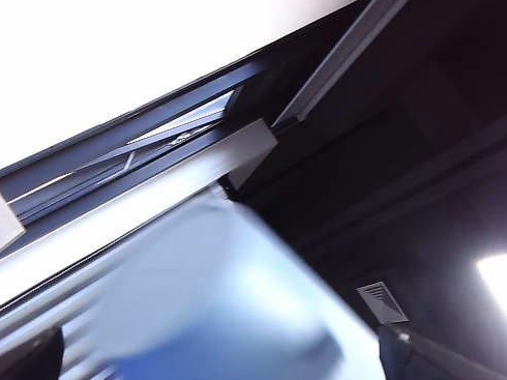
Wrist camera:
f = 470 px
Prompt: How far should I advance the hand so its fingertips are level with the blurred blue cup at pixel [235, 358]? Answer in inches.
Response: 0.5

